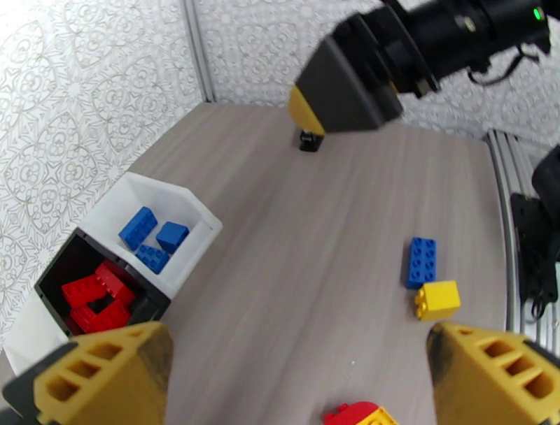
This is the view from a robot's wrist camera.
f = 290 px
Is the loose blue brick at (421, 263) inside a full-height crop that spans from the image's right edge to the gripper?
Yes
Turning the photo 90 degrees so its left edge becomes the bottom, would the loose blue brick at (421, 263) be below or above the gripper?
Above
